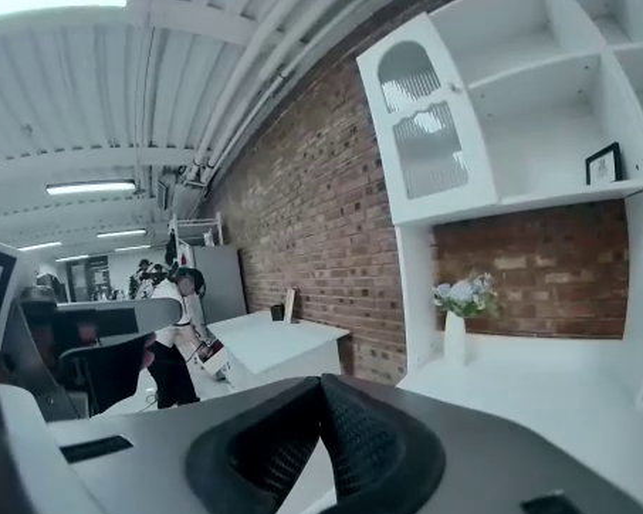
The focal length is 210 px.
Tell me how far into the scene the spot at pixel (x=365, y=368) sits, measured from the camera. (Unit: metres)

about 1.177 m

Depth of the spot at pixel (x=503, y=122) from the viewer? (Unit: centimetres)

about 53.4 cm

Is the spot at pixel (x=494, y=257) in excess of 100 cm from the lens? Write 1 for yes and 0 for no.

0

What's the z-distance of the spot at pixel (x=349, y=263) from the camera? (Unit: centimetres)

about 122.2 cm

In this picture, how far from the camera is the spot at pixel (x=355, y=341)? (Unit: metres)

about 1.223 m

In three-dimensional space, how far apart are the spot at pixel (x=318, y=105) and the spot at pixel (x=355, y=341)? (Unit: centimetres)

about 155.5 cm

